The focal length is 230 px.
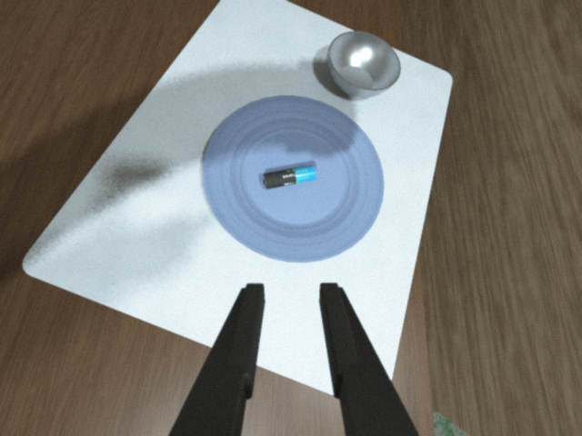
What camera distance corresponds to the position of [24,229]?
0.853 feet

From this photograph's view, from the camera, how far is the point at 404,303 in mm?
297

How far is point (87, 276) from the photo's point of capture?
255 mm

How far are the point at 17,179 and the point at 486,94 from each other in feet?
3.146

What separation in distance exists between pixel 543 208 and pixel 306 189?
0.501 metres

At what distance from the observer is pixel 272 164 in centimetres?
32.1

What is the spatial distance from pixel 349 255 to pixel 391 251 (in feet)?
0.204

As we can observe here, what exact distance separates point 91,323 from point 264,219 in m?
0.219

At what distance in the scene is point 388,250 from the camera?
0.315 metres

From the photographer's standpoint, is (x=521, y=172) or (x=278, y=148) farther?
(x=521, y=172)

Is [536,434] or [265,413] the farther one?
[536,434]

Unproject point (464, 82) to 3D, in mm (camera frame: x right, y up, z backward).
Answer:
(524, 412, -683)

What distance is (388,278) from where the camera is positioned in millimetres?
304

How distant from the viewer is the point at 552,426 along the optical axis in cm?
40.2

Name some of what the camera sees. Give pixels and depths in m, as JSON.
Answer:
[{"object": "plate", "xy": [300, 207], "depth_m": 0.309}, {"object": "bowl", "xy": [363, 64], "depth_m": 0.393}, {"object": "battery", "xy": [289, 177], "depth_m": 0.297}]

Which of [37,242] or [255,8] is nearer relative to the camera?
[37,242]

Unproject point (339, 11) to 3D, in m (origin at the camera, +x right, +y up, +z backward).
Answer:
(0.094, 0.399, -0.435)

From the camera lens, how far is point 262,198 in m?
0.305
